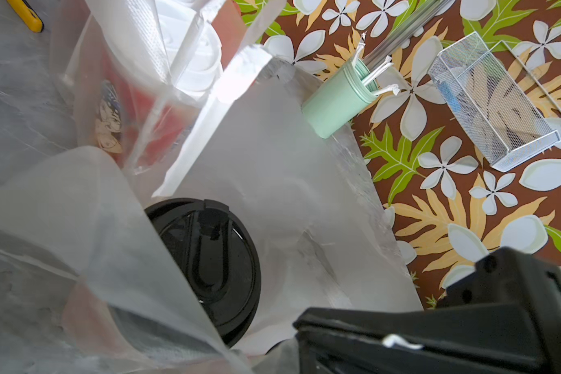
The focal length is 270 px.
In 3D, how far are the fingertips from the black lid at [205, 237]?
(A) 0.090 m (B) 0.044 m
A
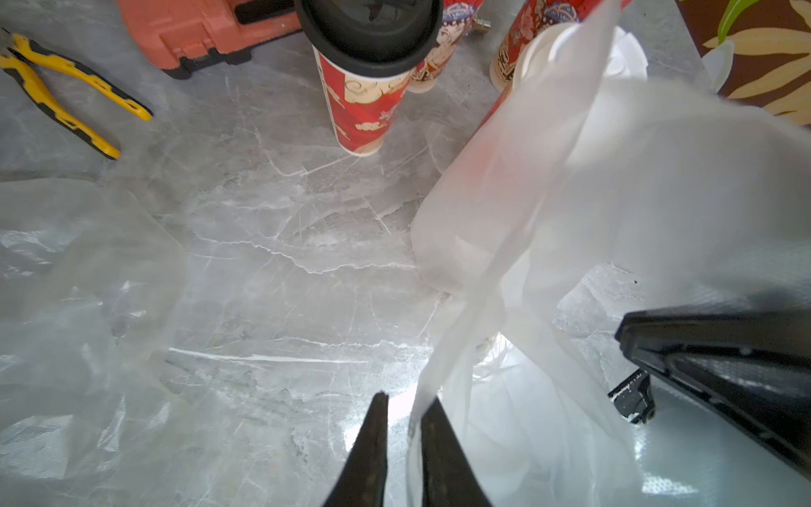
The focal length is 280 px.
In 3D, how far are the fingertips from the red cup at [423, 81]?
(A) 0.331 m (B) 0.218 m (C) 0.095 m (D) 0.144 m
A
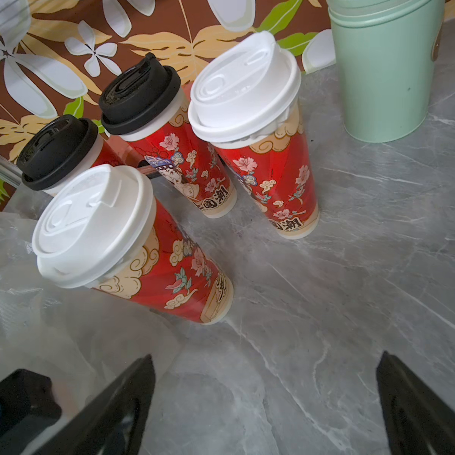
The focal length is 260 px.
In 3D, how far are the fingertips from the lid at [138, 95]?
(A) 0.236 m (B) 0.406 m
A
